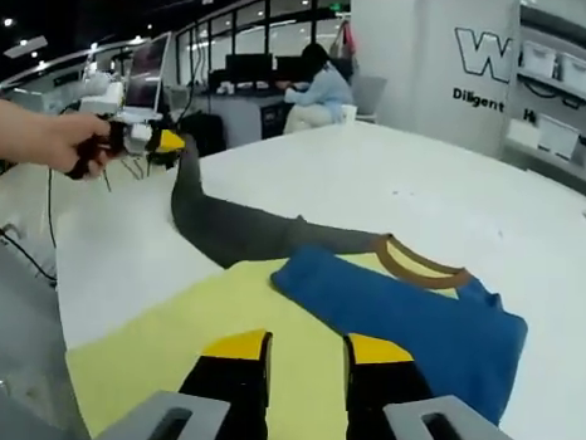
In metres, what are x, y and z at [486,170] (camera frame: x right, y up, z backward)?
(0.593, 0.150, -0.655)

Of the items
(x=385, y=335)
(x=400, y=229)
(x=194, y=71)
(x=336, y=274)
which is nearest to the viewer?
(x=385, y=335)

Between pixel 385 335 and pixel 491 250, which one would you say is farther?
pixel 491 250

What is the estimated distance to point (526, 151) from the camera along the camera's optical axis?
4.233ft

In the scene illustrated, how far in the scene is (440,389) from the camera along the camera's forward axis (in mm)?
175

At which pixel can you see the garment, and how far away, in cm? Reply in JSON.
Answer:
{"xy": [413, 319], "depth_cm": 24.6}

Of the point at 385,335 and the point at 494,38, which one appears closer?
the point at 385,335

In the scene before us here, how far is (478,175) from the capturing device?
61.5cm

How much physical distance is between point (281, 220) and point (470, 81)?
8.200ft

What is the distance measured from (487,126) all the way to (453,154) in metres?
1.780

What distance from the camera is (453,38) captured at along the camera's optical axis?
1.707 metres

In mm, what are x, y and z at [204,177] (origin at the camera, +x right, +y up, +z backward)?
(-200, 94, -572)

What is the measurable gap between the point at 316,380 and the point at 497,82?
2.670m

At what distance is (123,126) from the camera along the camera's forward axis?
29.9cm

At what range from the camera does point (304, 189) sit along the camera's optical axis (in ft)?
1.692

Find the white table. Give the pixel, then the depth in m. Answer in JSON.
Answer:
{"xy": [387, 169], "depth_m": 0.619}

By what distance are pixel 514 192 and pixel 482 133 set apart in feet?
6.467

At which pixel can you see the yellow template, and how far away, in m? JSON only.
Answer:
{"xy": [160, 338], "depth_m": 0.231}

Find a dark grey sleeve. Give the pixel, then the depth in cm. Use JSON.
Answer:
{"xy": [249, 231], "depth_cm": 39.1}

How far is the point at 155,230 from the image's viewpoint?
396mm

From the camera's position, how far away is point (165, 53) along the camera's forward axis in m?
0.541

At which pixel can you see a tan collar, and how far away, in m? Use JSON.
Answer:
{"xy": [419, 263], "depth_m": 0.323}
